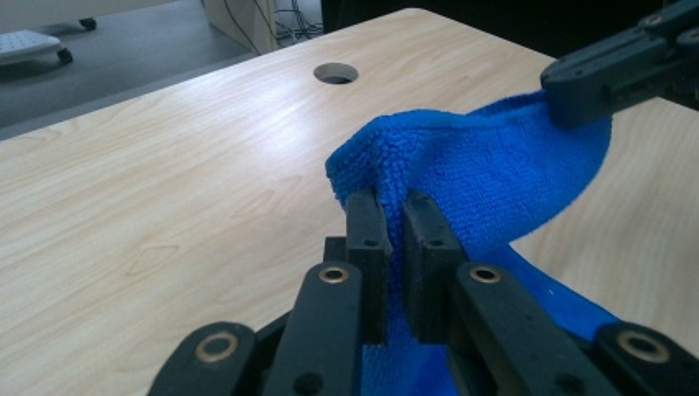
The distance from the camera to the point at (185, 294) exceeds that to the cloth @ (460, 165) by 8.5 cm.
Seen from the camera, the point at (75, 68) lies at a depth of 146.7 cm.
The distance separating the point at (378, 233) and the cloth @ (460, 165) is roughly 5.3 cm.
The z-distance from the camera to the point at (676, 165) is 31.7 cm.
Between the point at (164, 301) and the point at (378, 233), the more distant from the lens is the point at (164, 301).
